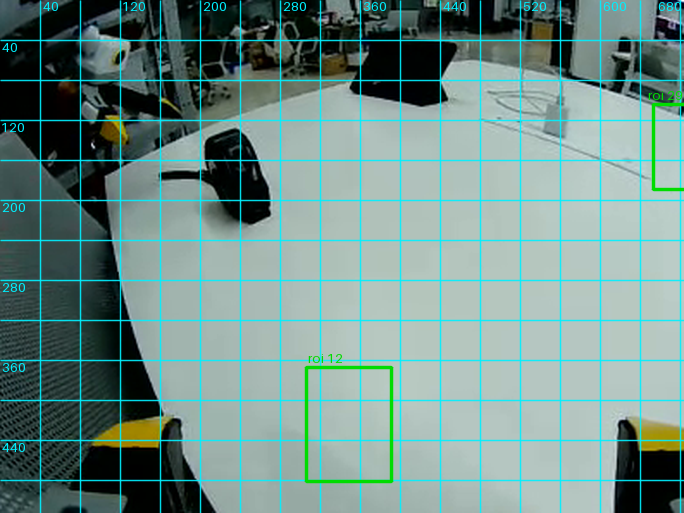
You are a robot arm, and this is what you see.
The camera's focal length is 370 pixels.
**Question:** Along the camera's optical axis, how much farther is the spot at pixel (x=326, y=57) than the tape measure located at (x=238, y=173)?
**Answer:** About 403.0 centimeters.

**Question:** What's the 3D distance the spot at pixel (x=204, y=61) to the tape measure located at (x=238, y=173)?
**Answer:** About 448.3 centimeters.

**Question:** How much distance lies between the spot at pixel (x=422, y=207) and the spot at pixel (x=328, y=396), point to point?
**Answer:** About 21.9 centimeters.

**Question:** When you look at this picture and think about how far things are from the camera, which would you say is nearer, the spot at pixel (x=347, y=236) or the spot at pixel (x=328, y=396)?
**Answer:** The spot at pixel (x=328, y=396).

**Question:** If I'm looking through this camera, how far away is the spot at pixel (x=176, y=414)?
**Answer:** About 20.9 centimeters.

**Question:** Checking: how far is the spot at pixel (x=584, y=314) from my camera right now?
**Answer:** About 22.3 centimeters.

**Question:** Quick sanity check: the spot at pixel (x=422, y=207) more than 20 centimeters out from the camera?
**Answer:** Yes.

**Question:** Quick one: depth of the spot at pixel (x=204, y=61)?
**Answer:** About 383.5 centimeters.

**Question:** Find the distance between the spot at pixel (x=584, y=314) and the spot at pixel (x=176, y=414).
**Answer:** About 29.4 centimeters.

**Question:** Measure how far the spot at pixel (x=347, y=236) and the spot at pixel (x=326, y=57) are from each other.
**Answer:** About 484.0 centimeters.

